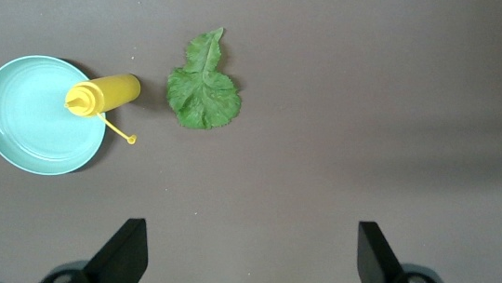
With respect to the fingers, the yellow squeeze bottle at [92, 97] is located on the left.
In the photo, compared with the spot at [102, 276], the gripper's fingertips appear higher.
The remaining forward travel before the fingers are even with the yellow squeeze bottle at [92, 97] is 11.7 inches.
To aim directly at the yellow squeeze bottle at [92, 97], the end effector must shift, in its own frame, up.
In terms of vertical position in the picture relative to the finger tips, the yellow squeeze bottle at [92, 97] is further up.
